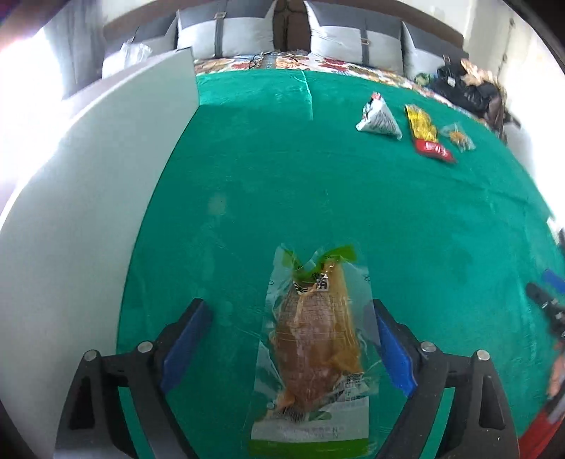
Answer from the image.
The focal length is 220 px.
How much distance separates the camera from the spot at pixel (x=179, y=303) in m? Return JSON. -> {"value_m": 0.110}
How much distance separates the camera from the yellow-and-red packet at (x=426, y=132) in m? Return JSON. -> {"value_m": 0.219}
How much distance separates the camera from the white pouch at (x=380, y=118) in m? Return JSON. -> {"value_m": 0.200}
